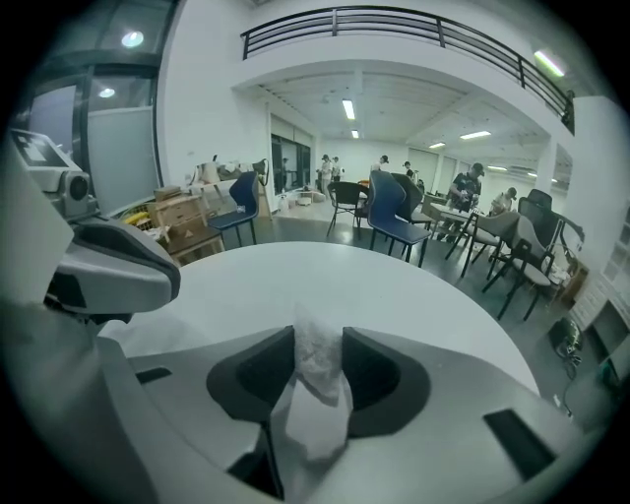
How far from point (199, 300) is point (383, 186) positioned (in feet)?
4.311

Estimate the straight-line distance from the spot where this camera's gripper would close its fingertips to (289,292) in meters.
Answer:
0.065

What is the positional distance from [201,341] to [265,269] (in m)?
0.123

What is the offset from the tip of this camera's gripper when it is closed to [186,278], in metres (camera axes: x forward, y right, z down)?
(0.075, -0.197, -0.012)

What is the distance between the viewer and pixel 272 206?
321.1 cm

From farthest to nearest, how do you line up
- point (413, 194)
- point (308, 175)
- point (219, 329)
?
point (308, 175)
point (413, 194)
point (219, 329)

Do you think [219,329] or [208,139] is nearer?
[219,329]

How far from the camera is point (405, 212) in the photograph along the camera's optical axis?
1.287m

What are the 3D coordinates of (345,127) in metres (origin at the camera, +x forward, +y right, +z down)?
(4.128, 0.890, -4.236)

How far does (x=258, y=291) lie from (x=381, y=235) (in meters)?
2.083

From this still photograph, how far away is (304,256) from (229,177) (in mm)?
1886

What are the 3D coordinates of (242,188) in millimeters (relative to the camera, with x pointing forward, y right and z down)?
(1294, -748, -621)

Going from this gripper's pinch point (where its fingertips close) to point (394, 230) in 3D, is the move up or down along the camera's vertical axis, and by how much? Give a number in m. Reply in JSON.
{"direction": "up", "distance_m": 0.210}

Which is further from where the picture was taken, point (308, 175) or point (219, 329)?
point (308, 175)

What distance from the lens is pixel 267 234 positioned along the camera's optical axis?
198.1 centimetres

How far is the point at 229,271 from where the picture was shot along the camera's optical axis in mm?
201

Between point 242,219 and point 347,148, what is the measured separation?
204.53 inches

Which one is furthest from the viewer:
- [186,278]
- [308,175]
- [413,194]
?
[308,175]

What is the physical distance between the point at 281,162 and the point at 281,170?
223 millimetres

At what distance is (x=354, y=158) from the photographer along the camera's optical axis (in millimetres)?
4810

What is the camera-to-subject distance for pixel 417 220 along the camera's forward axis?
1306mm

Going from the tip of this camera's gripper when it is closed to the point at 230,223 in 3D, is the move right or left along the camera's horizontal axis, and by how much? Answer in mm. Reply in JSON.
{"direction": "left", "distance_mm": 745}

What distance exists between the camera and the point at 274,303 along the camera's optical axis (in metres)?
0.161

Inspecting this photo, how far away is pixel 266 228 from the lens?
7.141 ft

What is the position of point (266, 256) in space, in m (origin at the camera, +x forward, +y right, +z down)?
(0.236, -0.087, 0.008)

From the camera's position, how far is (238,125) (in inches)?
77.67

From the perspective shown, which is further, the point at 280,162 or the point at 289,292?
the point at 280,162
